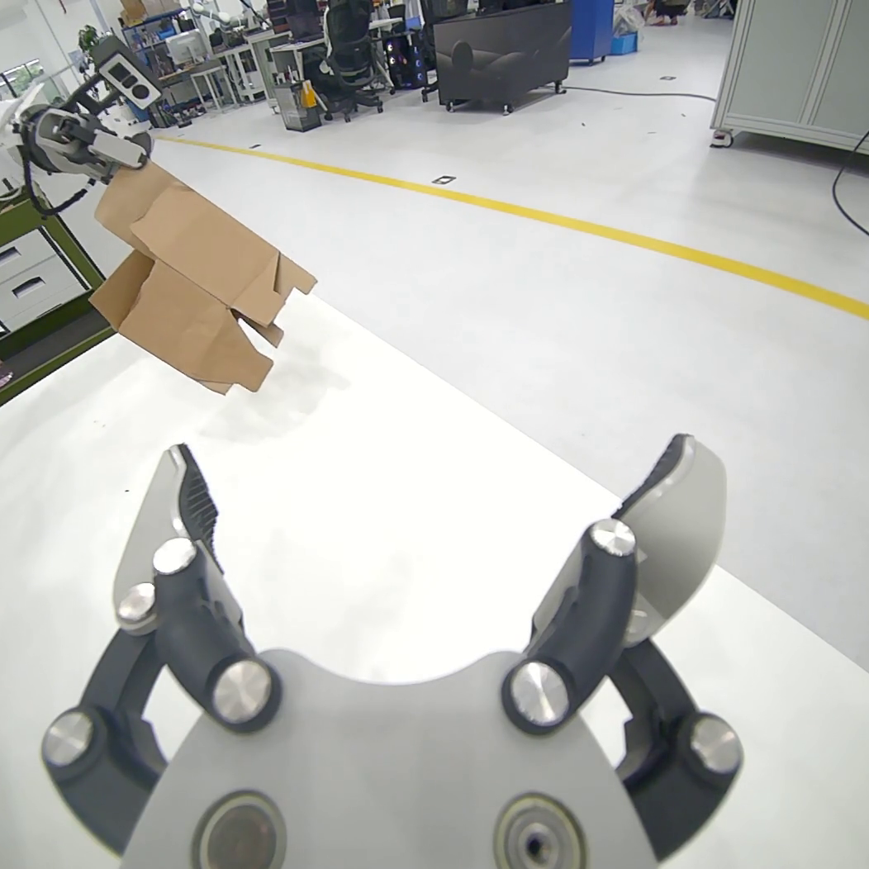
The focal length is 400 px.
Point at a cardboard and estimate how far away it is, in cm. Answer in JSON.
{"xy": [197, 273], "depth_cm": 36.5}
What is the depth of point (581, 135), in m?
2.529
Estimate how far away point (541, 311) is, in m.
1.453
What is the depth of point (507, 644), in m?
0.267
